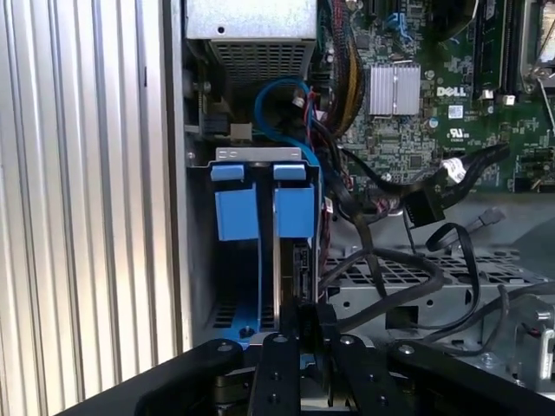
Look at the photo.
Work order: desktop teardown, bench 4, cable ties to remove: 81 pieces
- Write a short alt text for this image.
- Top-down view of the inside of an opened computer, with a black gripper reaching in.
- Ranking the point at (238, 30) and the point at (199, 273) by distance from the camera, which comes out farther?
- the point at (199, 273)
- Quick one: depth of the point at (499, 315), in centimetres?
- 23.4 cm
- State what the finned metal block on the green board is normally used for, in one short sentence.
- It is a heatsink, used to draw heat away from a chip.
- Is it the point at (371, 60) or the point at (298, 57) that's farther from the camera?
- the point at (371, 60)
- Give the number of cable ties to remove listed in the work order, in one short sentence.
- The work order lists 81 pieces.
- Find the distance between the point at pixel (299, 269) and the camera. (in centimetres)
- 18.9 cm
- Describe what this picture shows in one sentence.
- An open desktop computer case is seen from above, with a green circuit board, a metal box, blue plastic drive brackets and loose black cables, next to a ridged metallic surface and with a black gripper at the bottom edge.
